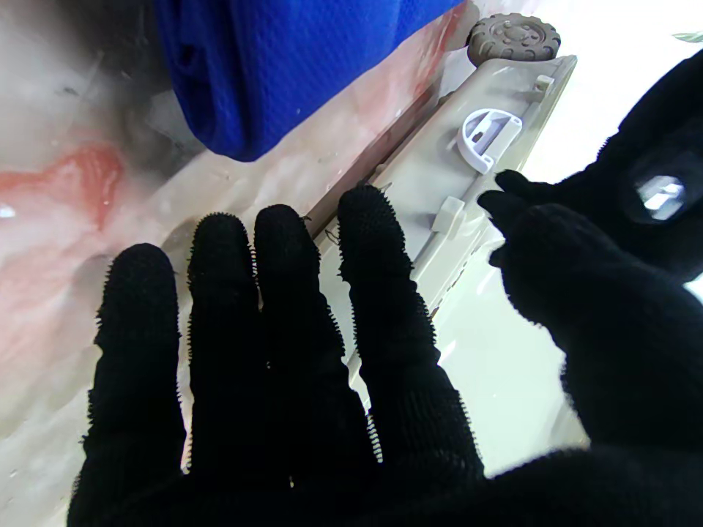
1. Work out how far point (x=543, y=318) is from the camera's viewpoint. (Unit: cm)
7.8cm
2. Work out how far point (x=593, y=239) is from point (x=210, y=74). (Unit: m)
0.076m
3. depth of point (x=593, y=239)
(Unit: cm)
7.6cm
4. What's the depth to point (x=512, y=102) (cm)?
24.3cm
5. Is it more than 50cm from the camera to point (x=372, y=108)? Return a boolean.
false
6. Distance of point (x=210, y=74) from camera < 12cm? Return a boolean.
true
